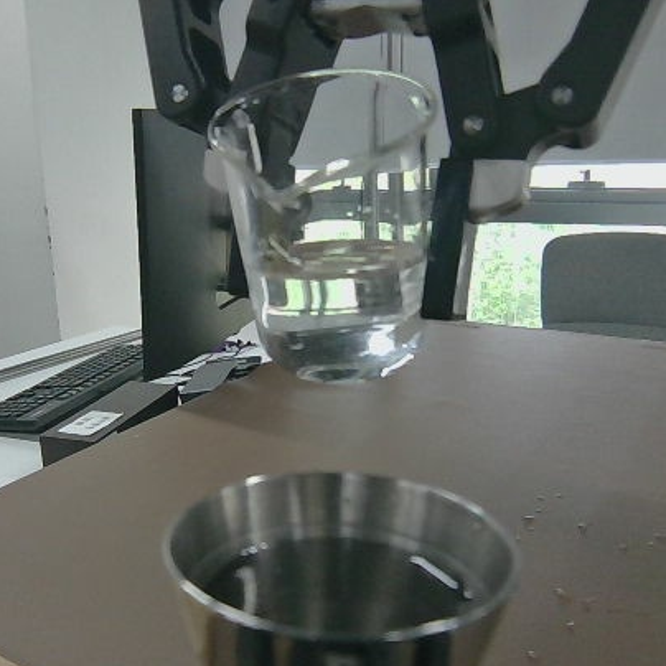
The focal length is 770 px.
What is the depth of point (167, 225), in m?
0.927
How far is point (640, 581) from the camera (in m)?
0.542
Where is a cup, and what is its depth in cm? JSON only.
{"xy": [320, 149], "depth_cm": 19.0}
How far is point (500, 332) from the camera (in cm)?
123.9
